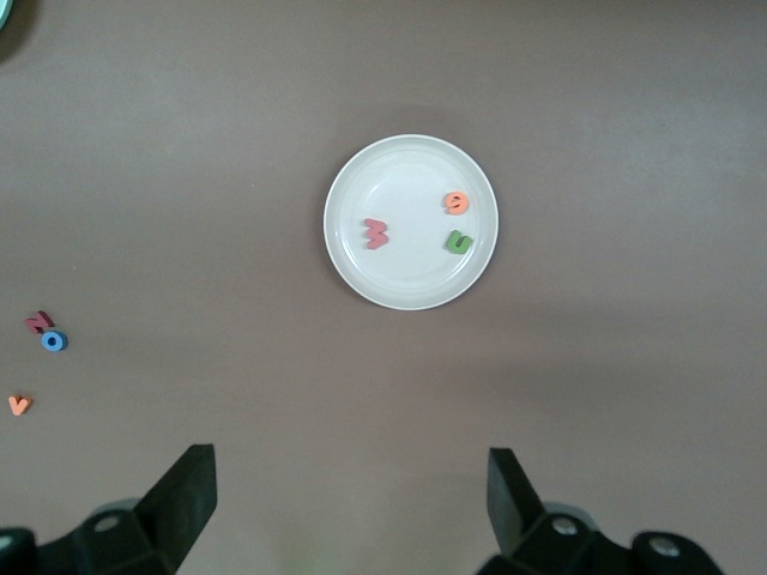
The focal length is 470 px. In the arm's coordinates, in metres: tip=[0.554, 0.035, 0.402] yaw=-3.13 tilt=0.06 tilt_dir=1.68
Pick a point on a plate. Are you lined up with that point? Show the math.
Plate: pixel (398, 185)
Going straight down, the gripper lands at: (372, 280)
Gap right in the image ≈ 0.032 m
Gap up in the image ≈ 0.111 m
Image right, in the arm's axes = (cos(yaw), sin(yaw)) = (cos(-3.13), sin(-3.13)) = (-1.000, -0.012)
Image up, in the arm's axes = (-sin(yaw), cos(yaw)) = (0.012, -1.000)
Move = gap right × image right + gap up × image up = 0.032 × (-1.000, -0.012) + 0.111 × (0.012, -1.000) = (-0.031, -0.111) m
New position = tip + move = (0.554, 0.035) + (-0.031, -0.111) = (0.523, -0.076) m
Length of the move = √((-0.031)² + (-0.111)²) = 0.115 m
Lined up (within 0.02 m)? 0.115 ≥ 0.02, so no
